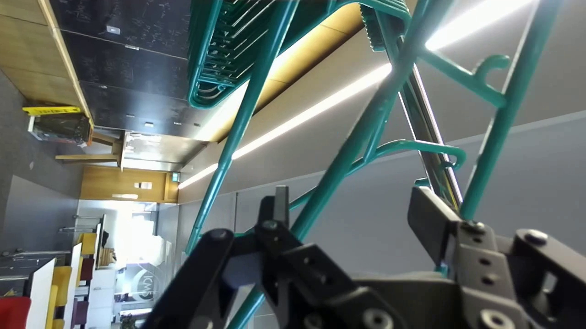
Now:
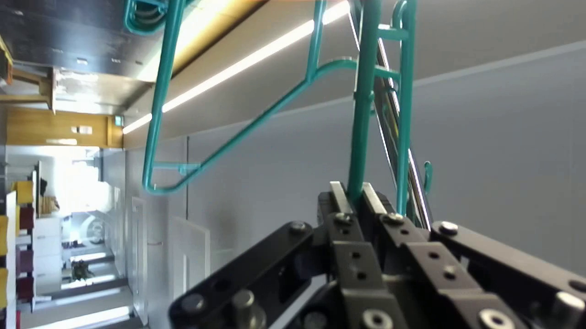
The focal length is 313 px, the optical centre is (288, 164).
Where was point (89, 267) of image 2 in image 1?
[136, 322]
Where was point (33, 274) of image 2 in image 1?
[85, 327]
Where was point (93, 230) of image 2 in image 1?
[143, 284]
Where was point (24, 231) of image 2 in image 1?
[84, 282]
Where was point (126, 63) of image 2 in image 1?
[186, 125]
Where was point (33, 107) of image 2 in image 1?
[105, 165]
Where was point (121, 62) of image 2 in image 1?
[181, 124]
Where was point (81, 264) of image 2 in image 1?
[129, 319]
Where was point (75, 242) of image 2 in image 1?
[126, 295]
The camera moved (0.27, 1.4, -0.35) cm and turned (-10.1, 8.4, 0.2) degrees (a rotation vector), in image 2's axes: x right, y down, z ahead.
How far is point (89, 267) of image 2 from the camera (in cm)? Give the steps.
In image 1: (136, 322)
Lens distortion: small
With the camera's turn undone = (136, 322) rotated by (10.1, -8.4, -0.2) degrees = (89, 268)
Shift in y = 268 − 267 = 1 px, too small to triangulate
Depth by eye ≈ 716.8 cm
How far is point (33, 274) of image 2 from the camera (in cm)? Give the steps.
In image 1: (85, 327)
Lens distortion: small
With the camera's turn undone = (85, 327) rotated by (10.1, -8.4, -0.2) degrees = (33, 276)
Shift in y = 276 − 274 = 2 px, too small to triangulate
Depth by eye ≈ 654.5 cm
